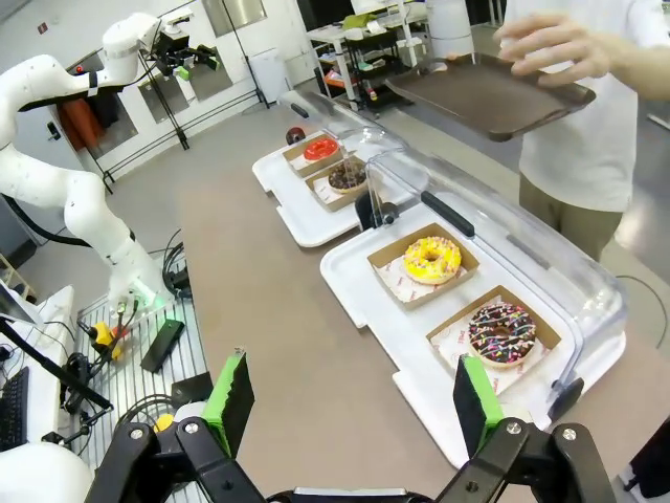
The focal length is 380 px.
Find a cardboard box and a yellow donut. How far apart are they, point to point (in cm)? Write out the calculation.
Cardboard box: at (412, 293), depth ≈ 58.9 cm
Yellow donut: at (433, 257), depth ≈ 62.0 cm
Gap in the image plane ≈ 7.2 cm
Depth gap = 62.0 − 58.9 = 3.1 cm
Total distance = √(gap in the image plane² + depth gap²) = √(7.2² + 3.1²) = 7.8 cm
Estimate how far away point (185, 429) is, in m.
0.091
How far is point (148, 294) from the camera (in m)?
0.968
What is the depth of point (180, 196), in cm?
110.1
